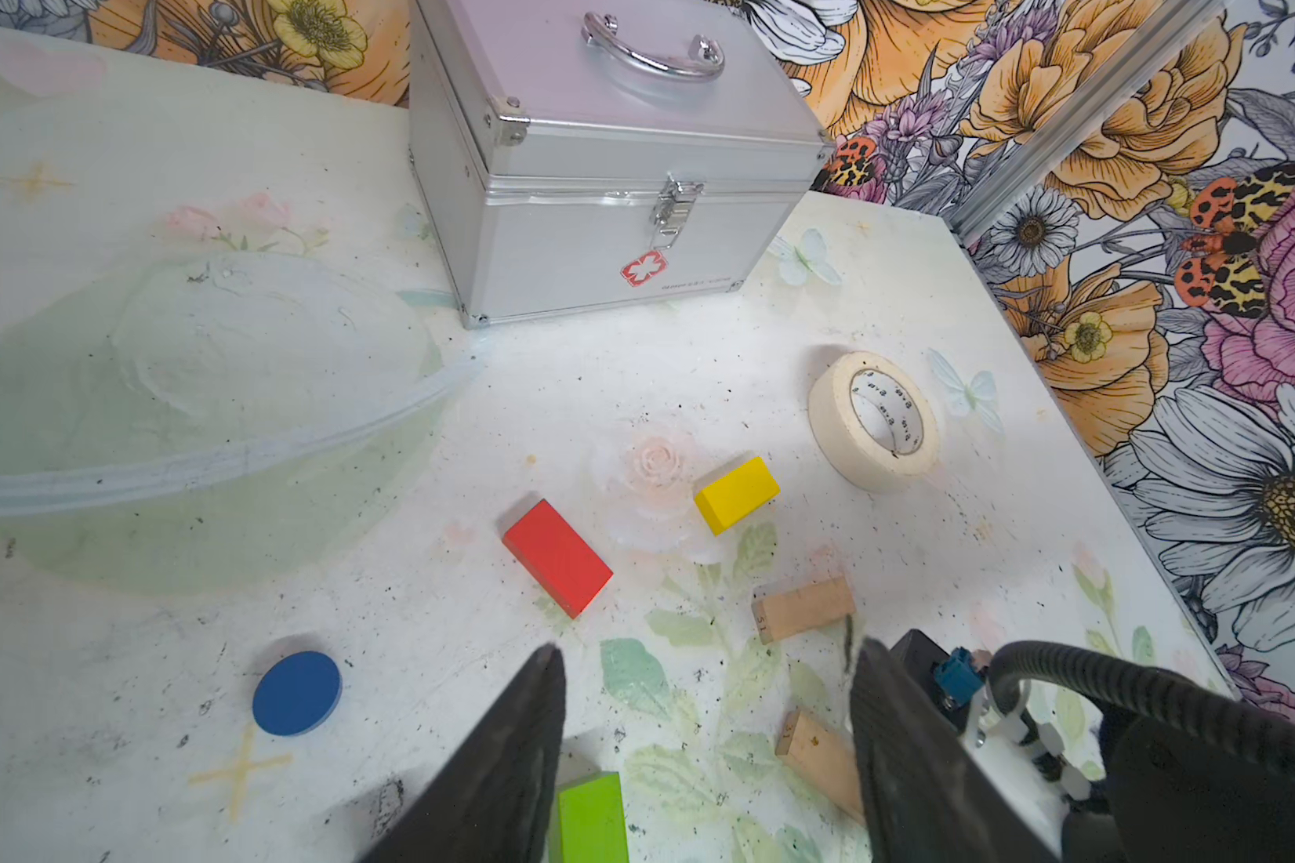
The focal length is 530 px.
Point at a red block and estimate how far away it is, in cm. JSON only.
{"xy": [545, 544], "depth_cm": 30.5}
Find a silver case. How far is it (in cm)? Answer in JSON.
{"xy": [566, 182], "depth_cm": 29.8}
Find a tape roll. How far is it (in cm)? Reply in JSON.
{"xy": [868, 453], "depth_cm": 42.8}
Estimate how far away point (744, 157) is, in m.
0.36
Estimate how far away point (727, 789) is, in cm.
29.6
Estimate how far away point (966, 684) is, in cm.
21.0
